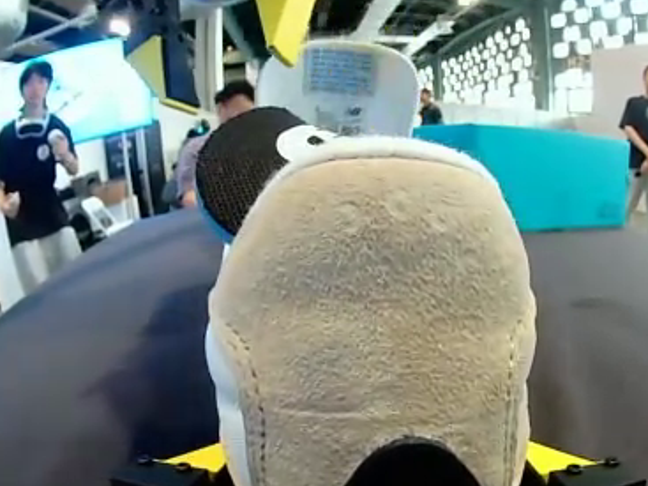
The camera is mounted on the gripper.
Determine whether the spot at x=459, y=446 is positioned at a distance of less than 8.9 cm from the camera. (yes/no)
yes
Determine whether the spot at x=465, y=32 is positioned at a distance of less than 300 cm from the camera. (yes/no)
no
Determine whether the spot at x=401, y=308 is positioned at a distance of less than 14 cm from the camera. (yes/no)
yes
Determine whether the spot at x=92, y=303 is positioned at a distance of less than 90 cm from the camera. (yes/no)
yes
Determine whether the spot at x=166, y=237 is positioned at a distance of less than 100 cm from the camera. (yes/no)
yes
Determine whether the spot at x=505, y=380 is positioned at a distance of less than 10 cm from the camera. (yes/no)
yes
